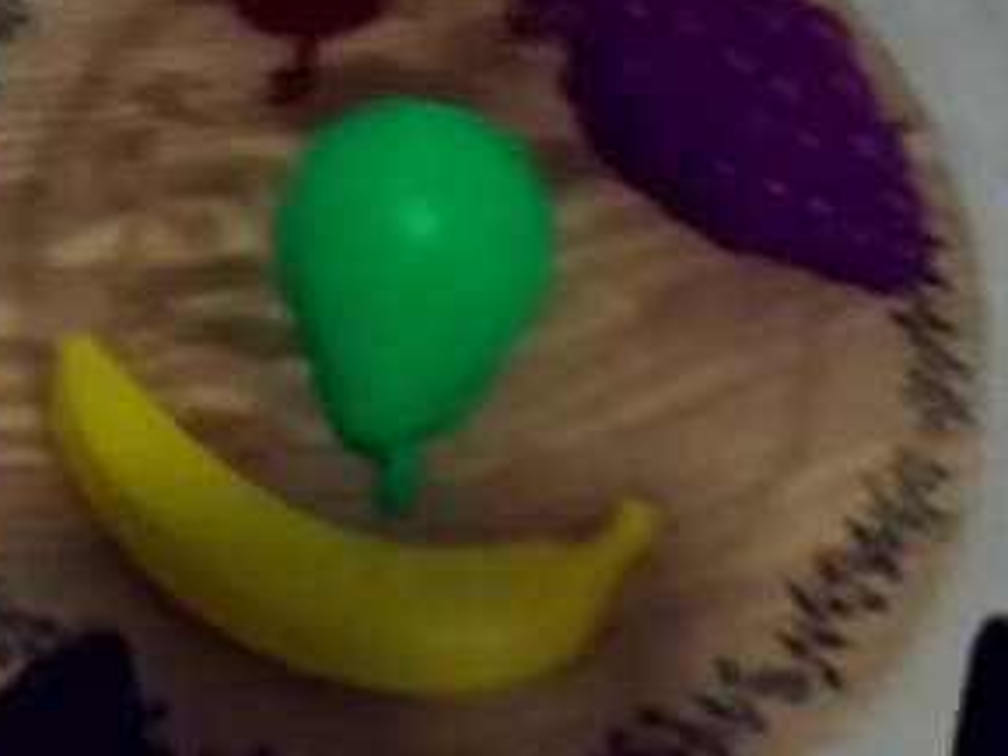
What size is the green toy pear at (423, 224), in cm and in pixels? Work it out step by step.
Physical size ≈ 7.1 cm
Endpoints: (317, 387), (489, 124)
Apparent size = sqrt((489 - 317)^2 + (387 - 124)^2) = 314 px
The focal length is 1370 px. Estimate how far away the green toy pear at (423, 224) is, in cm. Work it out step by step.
Depth = focal length * physical size / apparent size = 1370 * 7.1 / 314 = 31.0 cm
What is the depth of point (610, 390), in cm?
34.6
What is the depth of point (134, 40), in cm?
34.1
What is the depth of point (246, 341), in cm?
32.7
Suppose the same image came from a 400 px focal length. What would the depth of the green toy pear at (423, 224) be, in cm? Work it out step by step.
Depth = focal length * physical size / apparent size = 400 * 7.1 / 314 = 9.0 cm
